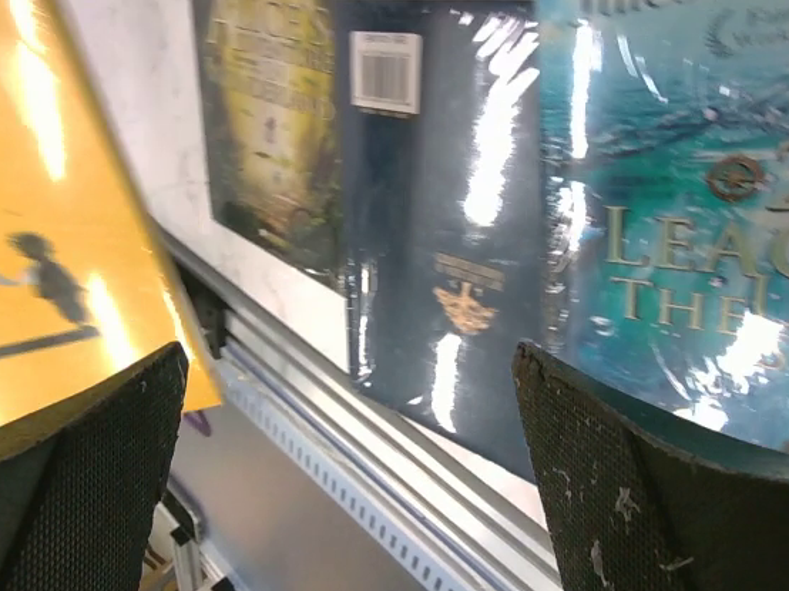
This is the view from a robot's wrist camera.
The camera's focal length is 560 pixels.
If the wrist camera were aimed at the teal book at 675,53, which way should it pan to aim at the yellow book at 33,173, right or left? left
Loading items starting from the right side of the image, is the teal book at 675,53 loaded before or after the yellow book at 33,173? before
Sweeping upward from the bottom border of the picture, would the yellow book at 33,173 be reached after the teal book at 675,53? no
